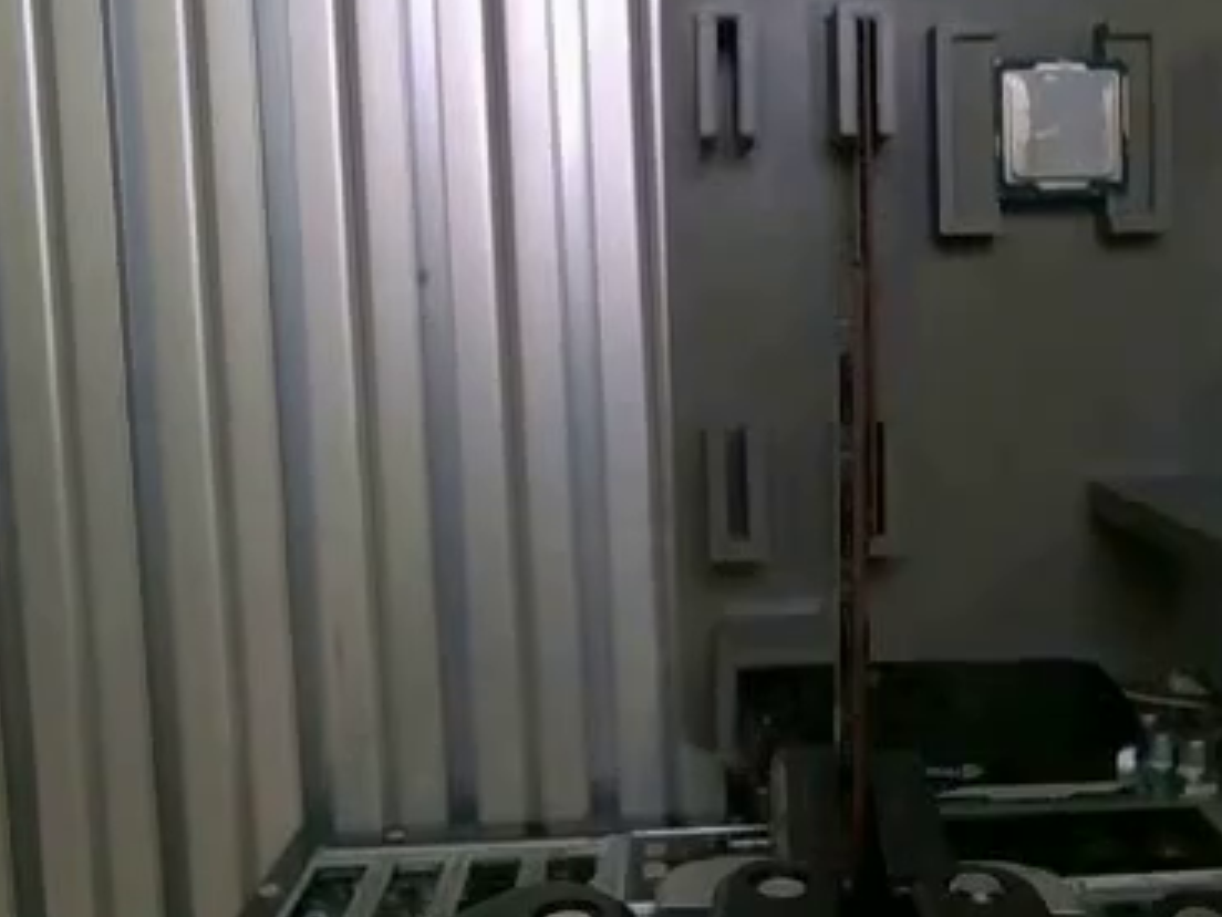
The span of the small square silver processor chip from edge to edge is 34 mm.
